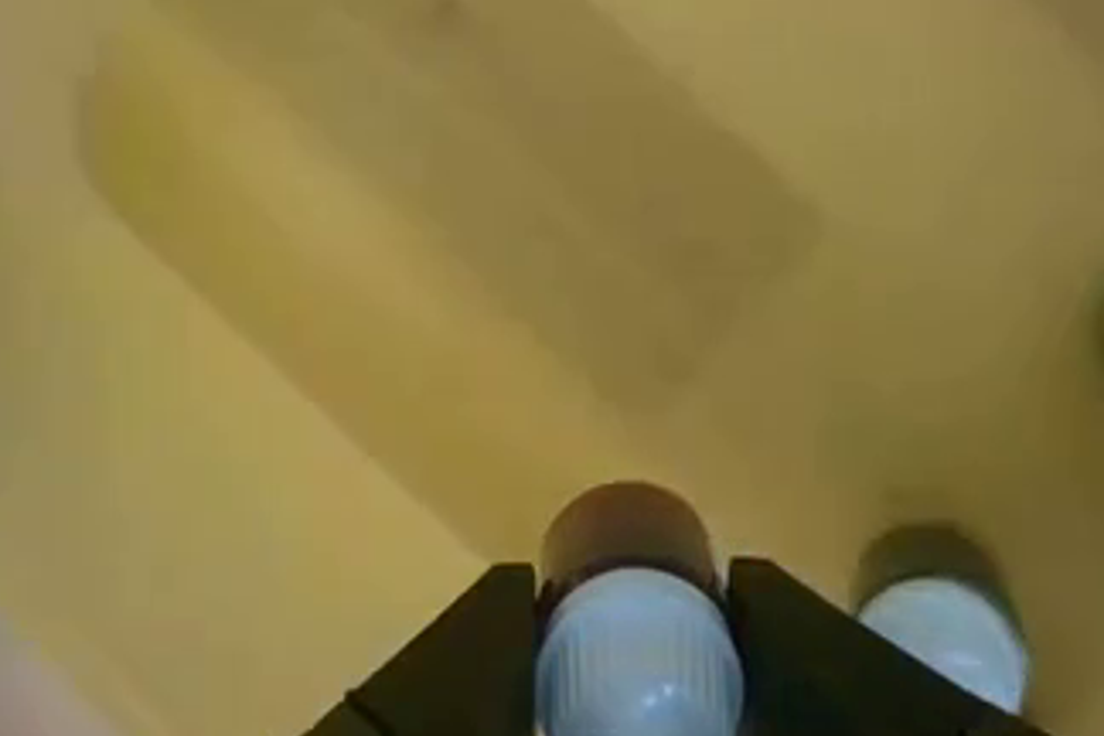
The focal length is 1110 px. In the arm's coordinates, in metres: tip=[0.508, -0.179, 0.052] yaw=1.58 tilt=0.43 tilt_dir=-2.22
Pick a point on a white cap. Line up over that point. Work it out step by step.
White cap: at (642, 672)
Spot straight below the gripper: (642, 619)
Gap right in the picture ≈ 0.007 m
Gap up in the picture ≈ 0.003 m
Picture right, in the arm's axes = (cos(yaw), sin(yaw)) = (cos(1.58), sin(1.58)) = (-0.009, 1.000)
Picture up, in the arm's axes = (-sin(yaw), cos(yaw)) = (-1.000, -0.009)
Move = gap right × picture right + gap up × picture up = 0.007 × (-0.009, 1.000) + 0.003 × (-1.000, -0.009) = (-0.003, 0.007) m
Goal = tip + move = (0.508, -0.179) + (-0.003, 0.007) = (0.505, -0.172) m
Distance to move = √((-0.003)² + 0.007²) = 0.008 m
Lined up to begin with (within 0.02 m)? 0.008 < 0.02, so yes
